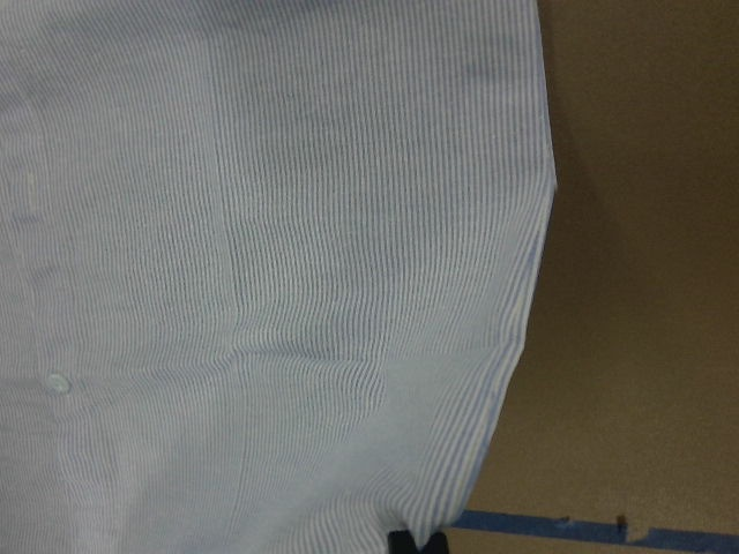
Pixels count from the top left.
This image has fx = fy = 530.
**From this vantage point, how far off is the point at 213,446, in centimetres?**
28.2 centimetres from the camera.

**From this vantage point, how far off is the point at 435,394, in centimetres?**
19.5 centimetres from the camera.

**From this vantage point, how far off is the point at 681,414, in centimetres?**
22.7 centimetres from the camera.

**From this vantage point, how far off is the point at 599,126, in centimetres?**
21.9 centimetres from the camera.

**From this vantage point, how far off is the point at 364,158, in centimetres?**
24.1 centimetres from the camera.

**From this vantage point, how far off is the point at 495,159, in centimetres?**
22.8 centimetres from the camera.

